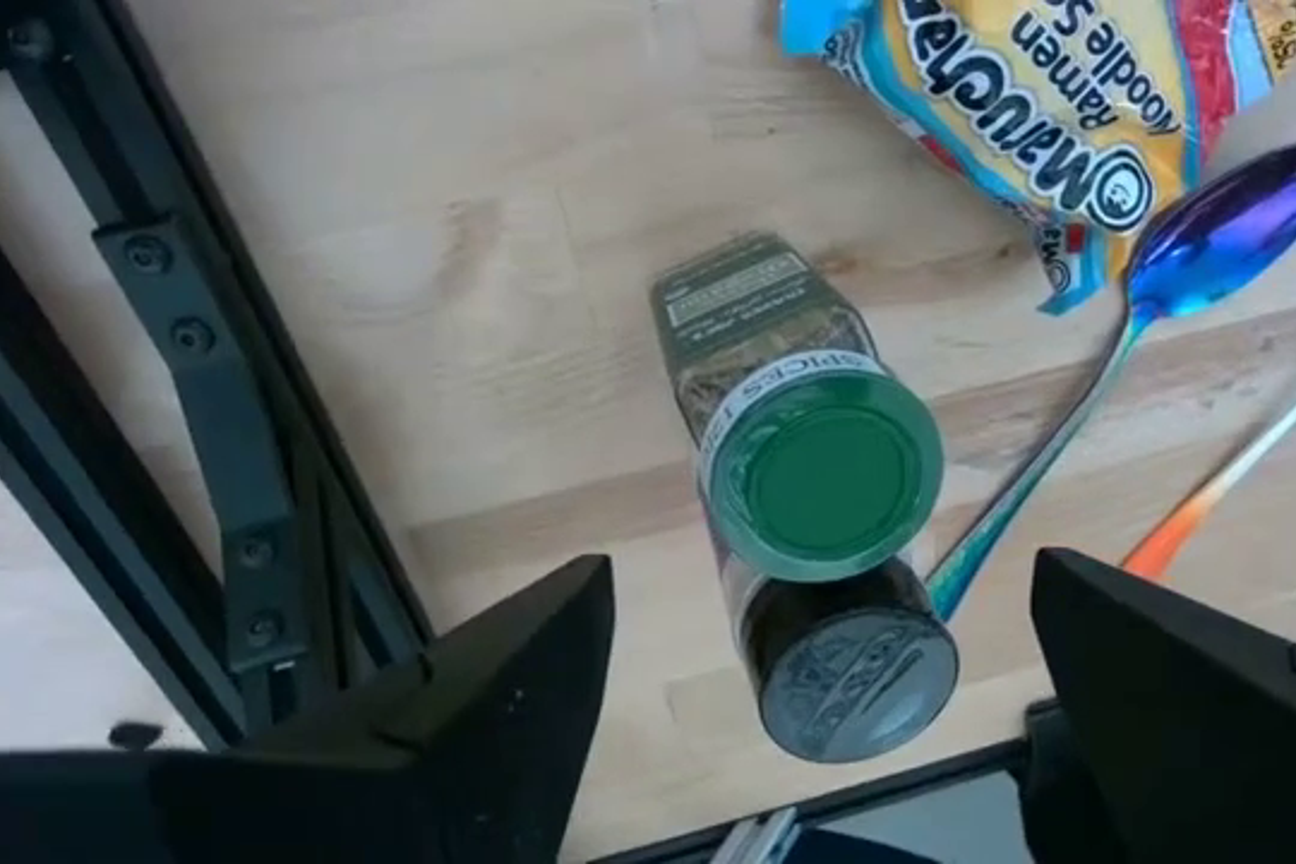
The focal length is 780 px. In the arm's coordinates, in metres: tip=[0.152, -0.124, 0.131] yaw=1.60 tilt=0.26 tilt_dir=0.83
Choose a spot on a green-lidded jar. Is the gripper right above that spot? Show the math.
Green-lidded jar: pixel (812, 428)
Going straight down, the gripper lands at: (767, 454)
Offset right in the image: about 0.008 m
Offset up in the image: about 0.004 m
Image right, in the arm's axes = (cos(yaw), sin(yaw)) = (cos(1.60), sin(1.60)) = (-0.029, 1.000)
Image up, in the arm's axes = (-sin(yaw), cos(yaw)) = (-1.000, -0.029)
Move = offset right * image right + offset up * image up = 0.008 * (-0.029, 1.000) + 0.004 * (-1.000, -0.029) = (-0.004, 0.008) m
Goal = tip + move = (0.152, -0.124) + (-0.004, 0.008) = (0.148, -0.116) m
Distance to move = sqrt((-0.004)^2 + 0.008^2) = 0.009 m
Lined up (within 0.02 m)? 0.009 < 0.02, so yes
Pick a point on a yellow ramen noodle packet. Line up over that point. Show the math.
Yellow ramen noodle packet: pixel (1066, 97)
Going straight down, the gripper lands at: (767, 454)
Offset right in the image: about 0.084 m
Offset up in the image: about 0.051 m
Image right, in the arm's axes = (cos(yaw), sin(yaw)) = (cos(1.60), sin(1.60)) = (-0.029, 1.000)
Image up, in the arm's axes = (-sin(yaw), cos(yaw)) = (-1.000, -0.029)
Move = offset right * image right + offset up * image up = 0.084 * (-0.029, 1.000) + 0.051 * (-1.000, -0.029) = (-0.053, 0.083) m
Goal = tip + move = (0.152, -0.124) + (-0.053, 0.083) = (0.099, -0.041) m
Distance to move = sqrt((-0.053)^2 + 0.083^2) = 0.098 m
Lined up already (within 0.02 m)? 0.098 >= 0.02, so no
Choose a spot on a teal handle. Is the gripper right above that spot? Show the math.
Teal handle: pixel (949, 579)
Going straight down, the gripper lands at: (767, 454)
Offset right in the image: about 0.092 m
Offset up in the image: about -0.124 m
Image right, in the arm's axes = (cos(yaw), sin(yaw)) = (cos(1.60), sin(1.60)) = (-0.029, 1.000)
Image up, in the arm's axes = (-sin(yaw), cos(yaw)) = (-1.000, -0.029)
Move = offset right * image right + offset up * image up = 0.092 * (-0.029, 1.000) + (-0.124) * (-1.000, -0.029) = (0.121, 0.096) m
Goal = tip + move = (0.152, -0.124) + (0.121, 0.096) = (0.273, -0.028) m
Distance to move = sqrt(0.121^2 + 0.096^2) = 0.154 m
Lined up (within 0.02 m)? 0.154 >= 0.02, so no
